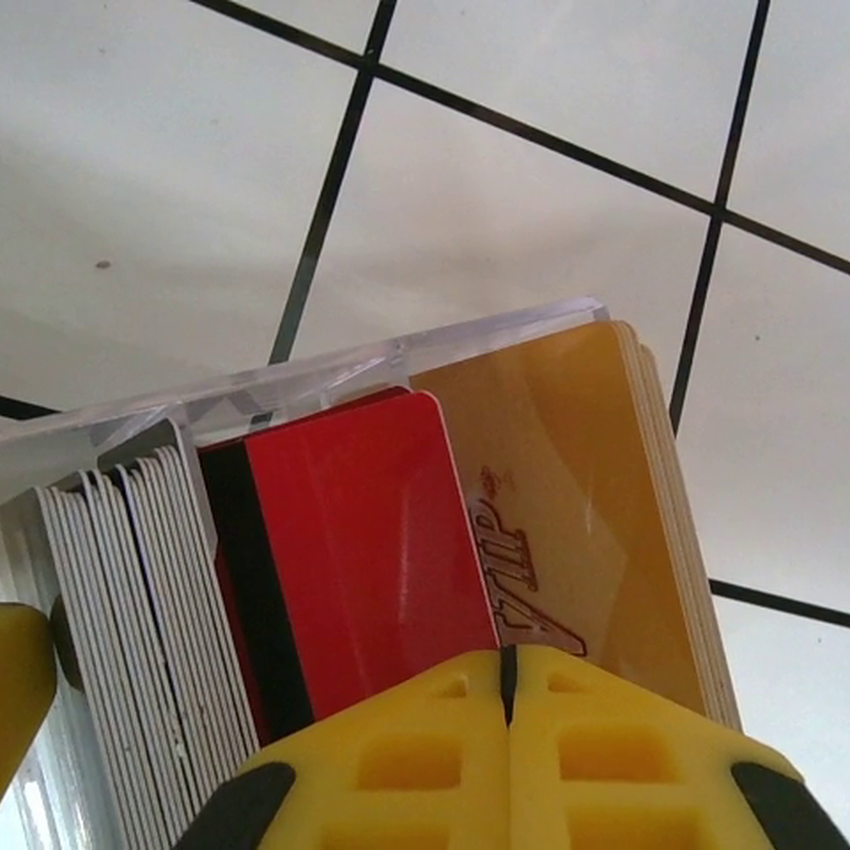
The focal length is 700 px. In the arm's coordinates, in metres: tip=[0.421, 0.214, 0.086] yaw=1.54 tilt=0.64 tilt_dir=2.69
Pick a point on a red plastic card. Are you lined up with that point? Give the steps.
Red plastic card: pixel (344, 551)
Going straight down, the gripper lands at: (415, 614)
Offset right in the image ≈ -0.021 m
Offset up in the image ≈ 0.018 m
Image right, in the arm's axes = (cos(yaw), sin(yaw)) = (cos(1.54), sin(1.54)) = (0.031, 1.000)
Image up, in the arm's axes = (-sin(yaw), cos(yaw)) = (-1.000, 0.031)
Move = offset right × image right + offset up × image up = -0.021 × (0.031, 1.000) + 0.018 × (-1.000, 0.031) = (-0.019, -0.020) m
Target = tip + move = (0.421, 0.214) + (-0.019, -0.020) = (0.402, 0.194) m
Distance to move = √((-0.019)² + (-0.020)²) = 0.028 m
Lined up (within 0.02 m)? 0.028 ≥ 0.02, so no
